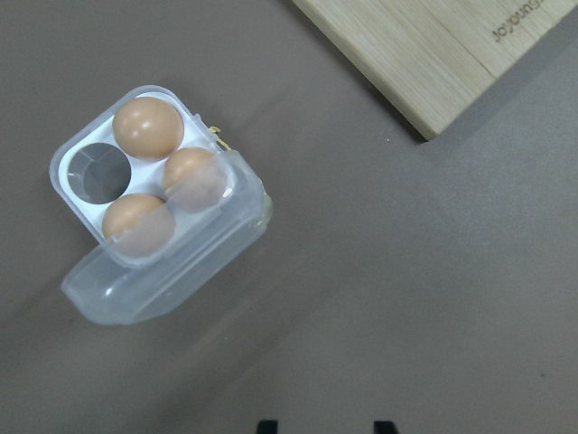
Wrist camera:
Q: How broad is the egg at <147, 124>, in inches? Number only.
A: 1.6
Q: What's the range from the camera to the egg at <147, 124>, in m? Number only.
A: 0.263
